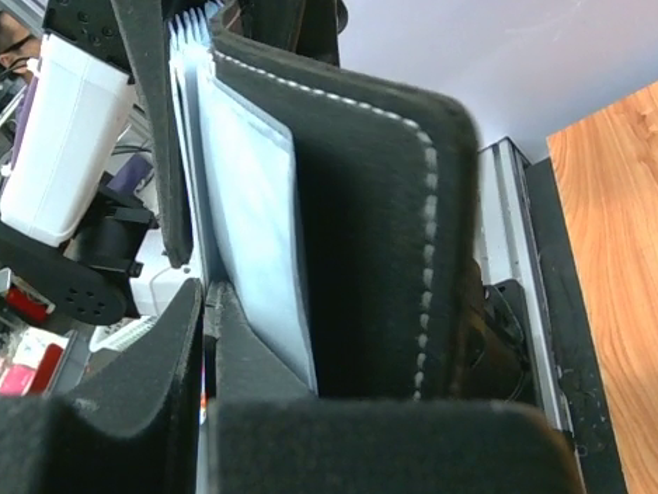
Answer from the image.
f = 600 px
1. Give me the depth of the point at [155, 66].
Depth: 16.8 cm.
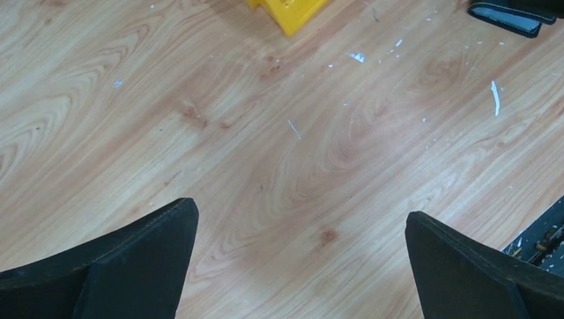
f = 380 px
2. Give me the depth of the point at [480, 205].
Depth: 34.6 cm.
